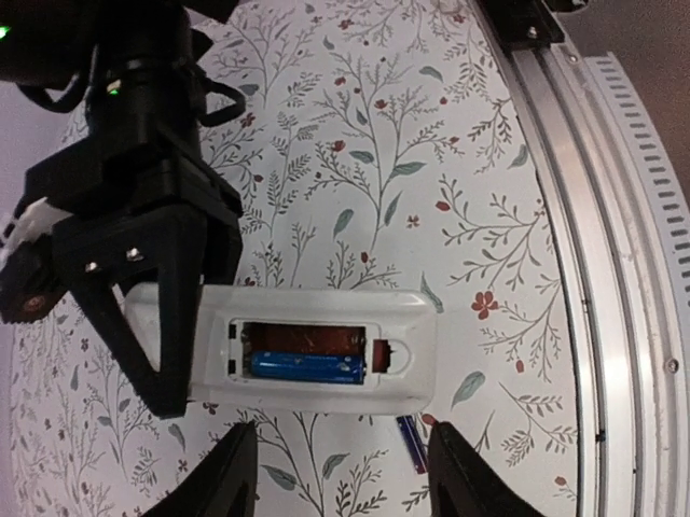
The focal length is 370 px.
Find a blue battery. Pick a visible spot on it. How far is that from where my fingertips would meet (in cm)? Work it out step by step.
Where the fingertips would meet: pixel (343, 443), depth ≈ 9.3 cm
Blue battery: pixel (272, 365), depth ≈ 13.0 cm
Forward = object depth − fingertip depth = 13.0 − 9.3 = 3.7 cm
Right of the fingertips ≈ -2.6 cm
Down from the fingertips ≈ -1.1 cm
Straight-line distance = √(forward² + right² + down²) = √(3.7² + (-2.6)² + (-1.1)²) = 4.7 cm
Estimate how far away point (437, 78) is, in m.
0.308
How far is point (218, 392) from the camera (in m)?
0.130
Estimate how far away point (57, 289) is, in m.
0.156
